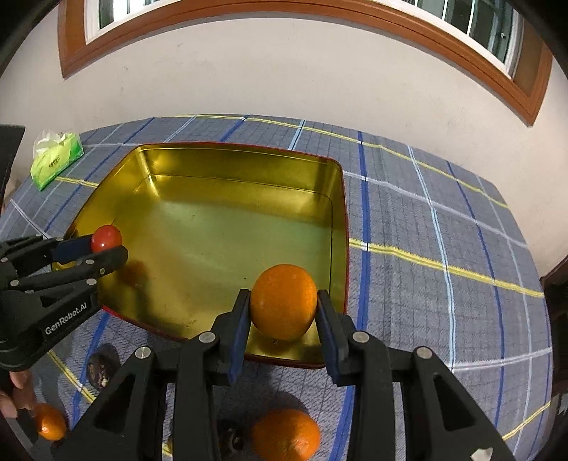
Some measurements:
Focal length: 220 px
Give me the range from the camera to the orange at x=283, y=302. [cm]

10 cm or so.

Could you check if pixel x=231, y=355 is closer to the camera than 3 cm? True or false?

False.

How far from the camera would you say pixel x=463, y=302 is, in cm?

The depth is 17 cm.

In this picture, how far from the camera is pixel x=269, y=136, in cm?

Close to 31 cm.

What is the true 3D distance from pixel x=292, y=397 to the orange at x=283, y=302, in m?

It's about 0.08 m.

